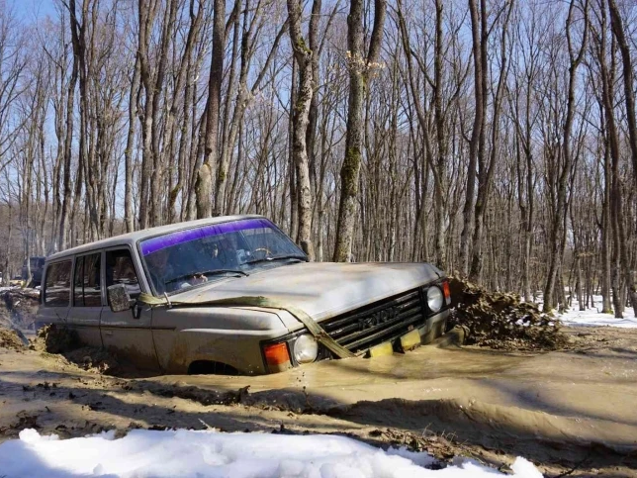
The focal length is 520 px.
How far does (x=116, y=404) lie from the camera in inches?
128

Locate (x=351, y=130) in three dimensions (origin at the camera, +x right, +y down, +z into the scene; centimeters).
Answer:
(59, -193, 928)

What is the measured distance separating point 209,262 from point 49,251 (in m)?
37.6

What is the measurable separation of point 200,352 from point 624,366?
309cm

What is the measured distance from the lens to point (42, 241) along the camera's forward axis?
142 feet

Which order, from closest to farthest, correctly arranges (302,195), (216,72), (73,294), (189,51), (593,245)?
(73,294) < (302,195) < (216,72) < (189,51) < (593,245)

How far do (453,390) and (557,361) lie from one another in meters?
1.29

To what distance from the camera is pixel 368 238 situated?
30.0m

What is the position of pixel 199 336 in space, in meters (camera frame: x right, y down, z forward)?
(-0.86, 0.71, 3.78)

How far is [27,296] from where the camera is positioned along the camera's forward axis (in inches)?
669

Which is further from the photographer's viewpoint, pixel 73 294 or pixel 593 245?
pixel 593 245

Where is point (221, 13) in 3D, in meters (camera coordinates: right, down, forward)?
(-2.30, -5.32, 12.33)

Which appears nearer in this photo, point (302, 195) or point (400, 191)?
point (302, 195)

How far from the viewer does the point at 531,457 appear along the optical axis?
7.78 feet

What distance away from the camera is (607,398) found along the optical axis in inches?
116

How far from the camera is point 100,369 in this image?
4704 mm

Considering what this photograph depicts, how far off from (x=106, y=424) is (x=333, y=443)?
1321mm

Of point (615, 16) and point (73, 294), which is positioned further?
point (615, 16)

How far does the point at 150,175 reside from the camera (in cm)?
1664

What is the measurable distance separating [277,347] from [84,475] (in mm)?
1510

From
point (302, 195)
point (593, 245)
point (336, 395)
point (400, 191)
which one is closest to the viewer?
point (336, 395)

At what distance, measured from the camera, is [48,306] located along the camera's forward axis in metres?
6.17

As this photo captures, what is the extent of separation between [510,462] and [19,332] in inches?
317
